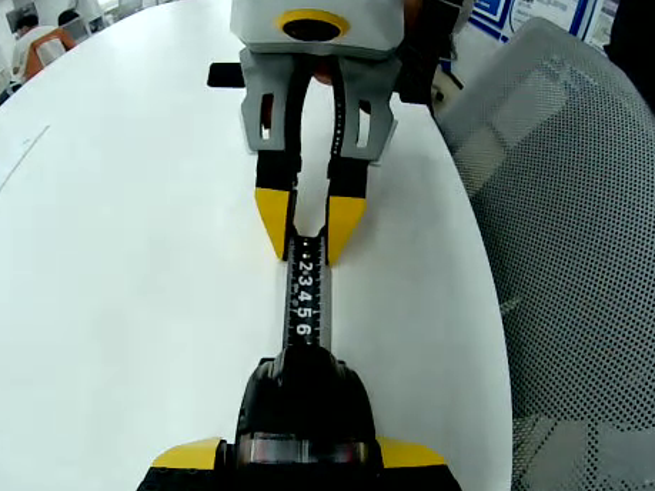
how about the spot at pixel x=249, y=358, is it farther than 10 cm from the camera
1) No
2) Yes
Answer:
2
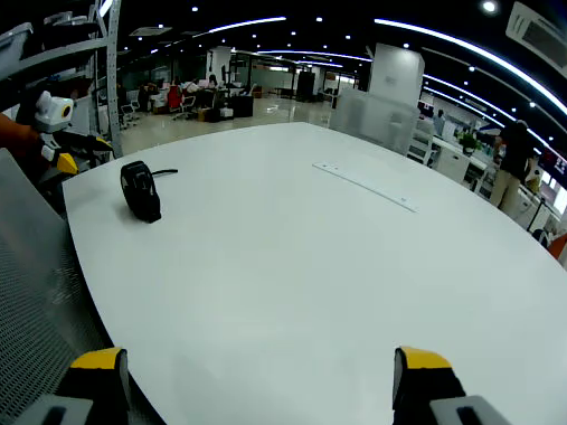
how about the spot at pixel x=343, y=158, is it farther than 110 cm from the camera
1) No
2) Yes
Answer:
1
